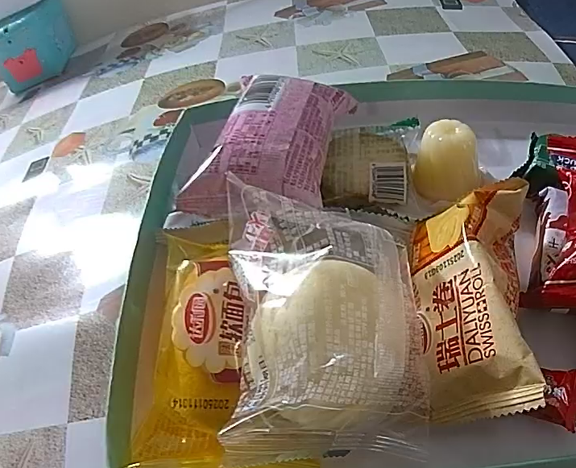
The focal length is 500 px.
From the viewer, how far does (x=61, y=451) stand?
204 mm

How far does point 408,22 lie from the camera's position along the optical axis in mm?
419

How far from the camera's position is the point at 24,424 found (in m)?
0.218

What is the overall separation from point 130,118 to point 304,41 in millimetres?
157

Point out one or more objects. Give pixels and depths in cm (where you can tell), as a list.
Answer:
- pink pack [276,144]: 21.1 cm
- yellow bag [188,354]: 17.3 cm
- Swiss roll pack [470,321]: 15.7 cm
- clear-wrapped bun [321,329]

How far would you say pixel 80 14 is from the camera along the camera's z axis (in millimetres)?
509

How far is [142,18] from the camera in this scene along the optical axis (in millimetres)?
525

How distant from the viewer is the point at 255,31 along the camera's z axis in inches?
17.64

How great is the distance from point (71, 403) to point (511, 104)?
1.008ft

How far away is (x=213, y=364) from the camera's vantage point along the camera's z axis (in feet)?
0.559

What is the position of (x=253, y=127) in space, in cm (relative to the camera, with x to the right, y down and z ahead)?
(-1.6, -4.8, 21.8)

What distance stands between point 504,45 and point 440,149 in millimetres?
207

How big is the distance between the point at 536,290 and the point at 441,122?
10.7cm

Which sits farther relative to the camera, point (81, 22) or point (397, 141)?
point (81, 22)

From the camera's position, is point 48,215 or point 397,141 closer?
point 397,141

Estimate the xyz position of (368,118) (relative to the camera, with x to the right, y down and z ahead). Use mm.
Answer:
(48, -76, 310)

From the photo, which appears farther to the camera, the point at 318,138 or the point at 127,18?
the point at 127,18

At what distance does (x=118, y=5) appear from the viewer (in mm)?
510
